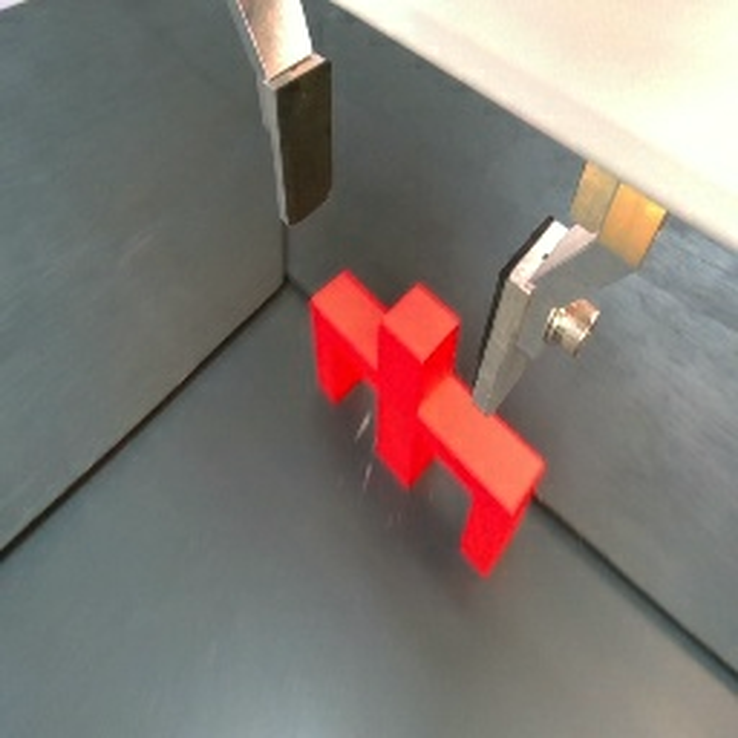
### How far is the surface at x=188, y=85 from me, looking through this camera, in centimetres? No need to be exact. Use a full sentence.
By my estimate, the surface at x=188, y=85 is 34 centimeters from the camera.

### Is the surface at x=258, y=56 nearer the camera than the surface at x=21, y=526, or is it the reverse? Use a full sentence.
Comparing how far the surface at x=258, y=56 and the surface at x=21, y=526 are from the camera, the nearer is the surface at x=258, y=56.

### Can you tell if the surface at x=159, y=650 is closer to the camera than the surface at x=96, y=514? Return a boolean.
True

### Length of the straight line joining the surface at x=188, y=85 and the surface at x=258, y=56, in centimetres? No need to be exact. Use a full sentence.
The distance of the surface at x=188, y=85 from the surface at x=258, y=56 is about 27 centimeters.

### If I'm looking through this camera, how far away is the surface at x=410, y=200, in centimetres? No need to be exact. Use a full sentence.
The estimated depth of the surface at x=410, y=200 from the camera is 33 centimeters.

